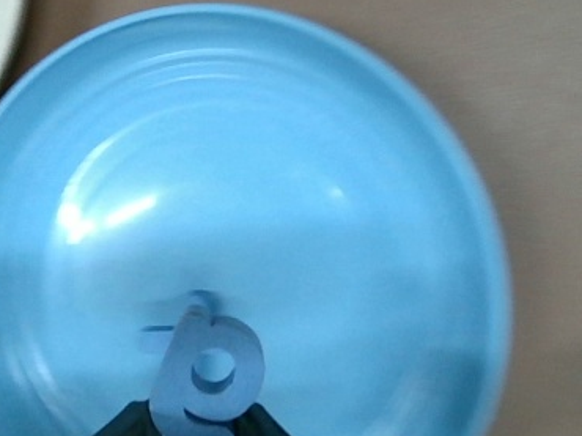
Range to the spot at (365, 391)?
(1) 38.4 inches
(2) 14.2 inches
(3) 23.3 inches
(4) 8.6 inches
4
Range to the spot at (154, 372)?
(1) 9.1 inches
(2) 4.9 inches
1
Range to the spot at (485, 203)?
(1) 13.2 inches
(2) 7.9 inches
2
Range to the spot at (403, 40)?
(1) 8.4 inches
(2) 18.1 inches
1
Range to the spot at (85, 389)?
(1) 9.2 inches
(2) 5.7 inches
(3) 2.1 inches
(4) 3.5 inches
1
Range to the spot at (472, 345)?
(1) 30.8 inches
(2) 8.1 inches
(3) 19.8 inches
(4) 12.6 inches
2
